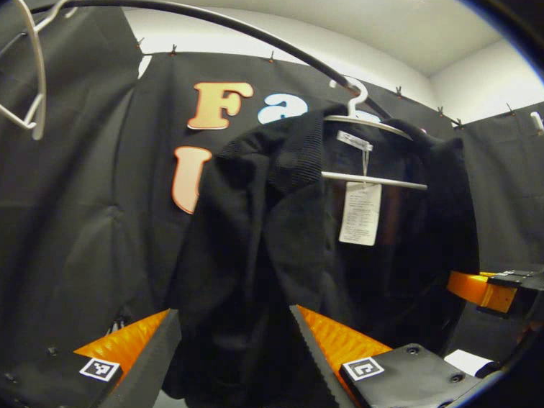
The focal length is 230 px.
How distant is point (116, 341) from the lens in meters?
0.079

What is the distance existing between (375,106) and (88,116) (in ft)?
3.045

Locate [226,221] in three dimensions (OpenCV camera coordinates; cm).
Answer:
(-5.4, 2.4, 26.6)

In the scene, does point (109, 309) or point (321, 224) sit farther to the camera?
point (109, 309)

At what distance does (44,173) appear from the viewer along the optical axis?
44.1 cm

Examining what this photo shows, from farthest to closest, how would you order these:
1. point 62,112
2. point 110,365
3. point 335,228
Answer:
1. point 62,112
2. point 335,228
3. point 110,365

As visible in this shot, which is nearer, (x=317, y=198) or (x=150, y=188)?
(x=317, y=198)

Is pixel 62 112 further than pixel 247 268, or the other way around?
pixel 62 112

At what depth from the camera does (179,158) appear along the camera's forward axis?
0.890 meters

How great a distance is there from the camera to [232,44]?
104.5 cm

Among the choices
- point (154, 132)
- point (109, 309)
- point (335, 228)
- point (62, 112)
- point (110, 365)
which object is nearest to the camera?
point (110, 365)

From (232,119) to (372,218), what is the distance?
835 mm

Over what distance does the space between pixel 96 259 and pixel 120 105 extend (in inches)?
31.44

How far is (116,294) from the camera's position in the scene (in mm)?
734

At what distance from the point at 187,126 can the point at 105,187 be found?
1.559 ft

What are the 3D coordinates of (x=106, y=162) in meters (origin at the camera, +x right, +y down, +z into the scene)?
(-0.705, -0.214, 0.794)

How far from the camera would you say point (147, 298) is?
808 millimetres

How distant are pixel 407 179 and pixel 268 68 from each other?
104.6 centimetres

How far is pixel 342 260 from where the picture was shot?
31.0cm

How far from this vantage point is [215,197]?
279 millimetres

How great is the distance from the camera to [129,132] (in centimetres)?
86.0

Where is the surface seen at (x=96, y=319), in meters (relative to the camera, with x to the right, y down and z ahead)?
(-0.680, 0.542, 0.611)

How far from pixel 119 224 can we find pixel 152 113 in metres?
0.606
